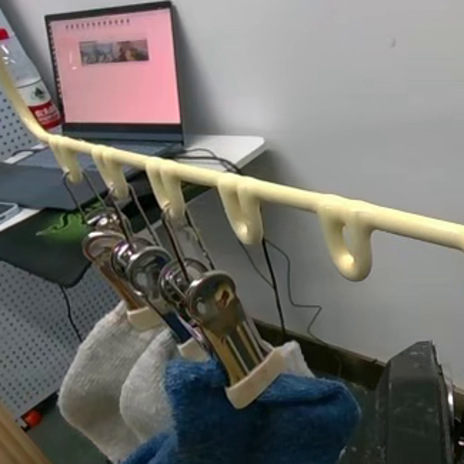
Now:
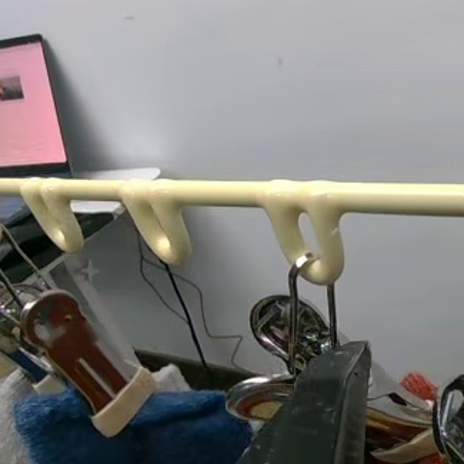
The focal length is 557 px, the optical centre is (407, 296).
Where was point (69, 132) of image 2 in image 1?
[185, 95]
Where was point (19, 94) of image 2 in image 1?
[145, 57]
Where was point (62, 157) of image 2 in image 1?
[177, 119]
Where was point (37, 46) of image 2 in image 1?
[166, 12]
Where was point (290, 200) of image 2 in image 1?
moved
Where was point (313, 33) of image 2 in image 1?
[429, 16]
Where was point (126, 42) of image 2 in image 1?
[247, 13]
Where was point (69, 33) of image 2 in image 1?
[196, 1]
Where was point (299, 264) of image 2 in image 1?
moved
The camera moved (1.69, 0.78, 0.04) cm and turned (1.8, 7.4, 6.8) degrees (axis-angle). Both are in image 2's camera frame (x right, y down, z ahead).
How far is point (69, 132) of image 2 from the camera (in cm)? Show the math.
In image 1: (185, 95)
Lens distortion: too large to triangulate
Estimated depth: about 96.6 cm
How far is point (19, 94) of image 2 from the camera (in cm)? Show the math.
In image 1: (145, 57)
Lens distortion: too large to triangulate
Estimated depth: about 92.1 cm
